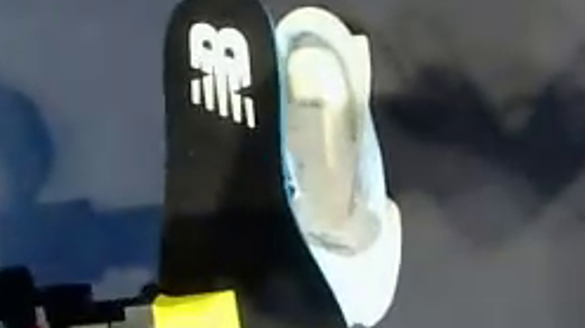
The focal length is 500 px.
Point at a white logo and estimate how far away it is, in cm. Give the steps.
Position in the image: (218, 48)
Edge pixels: (193, 78), (249, 75)
Span in pixels = √((249 - 193)² + (78 - 75)²) = 56 px
Actual span ≈ 2.8 cm
Distance from the camera = focal length · actual span / span in pixels = 500 · 2.8 / 56 = 25.0 cm
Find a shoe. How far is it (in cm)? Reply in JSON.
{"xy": [347, 218], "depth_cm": 39.2}
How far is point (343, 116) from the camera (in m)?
0.423
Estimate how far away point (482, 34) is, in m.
0.447
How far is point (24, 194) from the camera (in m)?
0.550
